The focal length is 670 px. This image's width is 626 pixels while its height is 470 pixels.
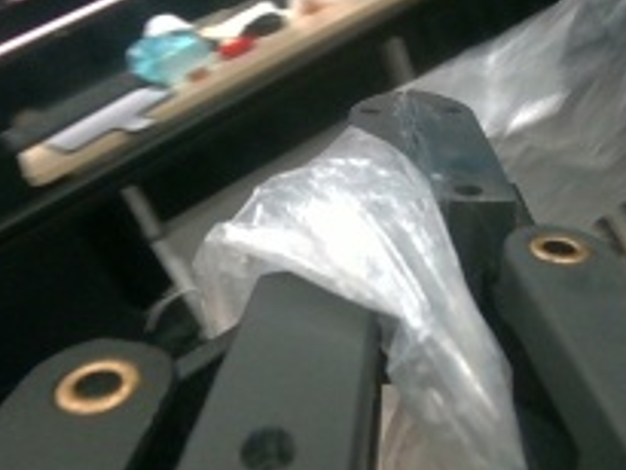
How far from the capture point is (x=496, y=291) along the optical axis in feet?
0.269

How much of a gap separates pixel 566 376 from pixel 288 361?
0.027 meters

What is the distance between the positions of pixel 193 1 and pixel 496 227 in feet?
4.858

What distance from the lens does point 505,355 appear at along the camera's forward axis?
0.078 metres

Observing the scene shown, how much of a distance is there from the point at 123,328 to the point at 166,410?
1.718m

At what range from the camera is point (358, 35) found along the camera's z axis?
1094 millimetres

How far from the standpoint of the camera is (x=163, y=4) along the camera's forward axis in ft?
4.667

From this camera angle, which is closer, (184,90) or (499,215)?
(499,215)

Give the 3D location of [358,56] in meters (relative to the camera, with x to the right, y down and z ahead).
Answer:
(0.078, -0.300, 1.095)

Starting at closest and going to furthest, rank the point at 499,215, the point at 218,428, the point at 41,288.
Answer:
the point at 218,428 < the point at 499,215 < the point at 41,288

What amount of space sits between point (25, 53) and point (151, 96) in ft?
1.137

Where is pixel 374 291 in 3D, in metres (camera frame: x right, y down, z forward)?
(0.007, 0.006, 0.076)

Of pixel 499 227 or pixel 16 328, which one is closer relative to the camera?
pixel 499 227

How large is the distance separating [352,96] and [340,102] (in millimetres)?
38

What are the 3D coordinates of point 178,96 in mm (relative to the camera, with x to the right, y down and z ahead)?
(-220, -232, 1112)

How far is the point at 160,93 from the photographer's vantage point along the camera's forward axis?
115.6 cm

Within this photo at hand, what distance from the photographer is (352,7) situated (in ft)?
3.902

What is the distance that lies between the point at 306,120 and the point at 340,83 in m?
0.131

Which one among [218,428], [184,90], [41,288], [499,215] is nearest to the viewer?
[218,428]

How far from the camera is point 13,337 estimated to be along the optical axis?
1.668 metres

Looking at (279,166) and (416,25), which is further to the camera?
(279,166)

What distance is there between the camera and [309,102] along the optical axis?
1678mm

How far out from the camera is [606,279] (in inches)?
2.89
